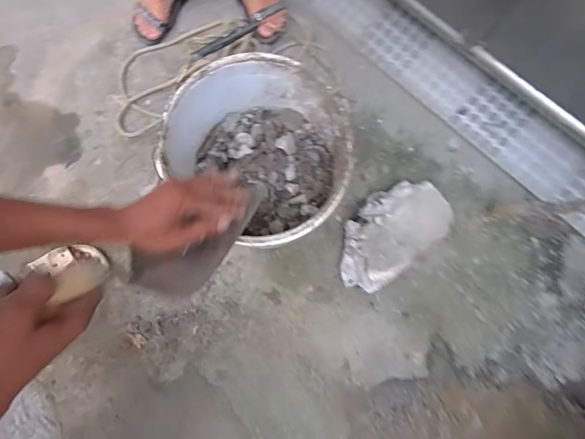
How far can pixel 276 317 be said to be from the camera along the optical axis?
90.1 cm

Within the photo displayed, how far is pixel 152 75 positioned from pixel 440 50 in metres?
0.705

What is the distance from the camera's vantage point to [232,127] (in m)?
0.791

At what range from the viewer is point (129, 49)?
3.314ft

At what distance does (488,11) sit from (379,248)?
0.502 m

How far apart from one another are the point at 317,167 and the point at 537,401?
700 millimetres

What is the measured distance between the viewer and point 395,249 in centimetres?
82.4

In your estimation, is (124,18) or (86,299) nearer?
(86,299)

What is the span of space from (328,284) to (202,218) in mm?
505

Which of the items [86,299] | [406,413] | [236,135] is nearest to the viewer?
[86,299]

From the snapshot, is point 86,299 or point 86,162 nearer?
point 86,299

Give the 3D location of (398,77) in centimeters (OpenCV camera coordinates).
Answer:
(26.0, -34.8, 98.8)

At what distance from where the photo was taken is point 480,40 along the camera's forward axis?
83.5 cm

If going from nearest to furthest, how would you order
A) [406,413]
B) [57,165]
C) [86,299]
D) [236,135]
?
[86,299] → [236,135] → [406,413] → [57,165]

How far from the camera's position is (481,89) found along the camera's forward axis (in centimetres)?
94.6

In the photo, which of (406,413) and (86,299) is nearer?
(86,299)

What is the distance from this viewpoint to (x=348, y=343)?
0.875 meters

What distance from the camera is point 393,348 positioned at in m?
0.892

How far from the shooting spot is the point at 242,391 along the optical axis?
0.882 meters

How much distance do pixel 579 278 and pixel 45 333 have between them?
1044 millimetres

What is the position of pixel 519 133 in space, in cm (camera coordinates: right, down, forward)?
(52.7, -20.0, 93.3)

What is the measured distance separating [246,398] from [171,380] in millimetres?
167

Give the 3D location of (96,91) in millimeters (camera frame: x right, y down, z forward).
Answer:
(-485, -316, 994)
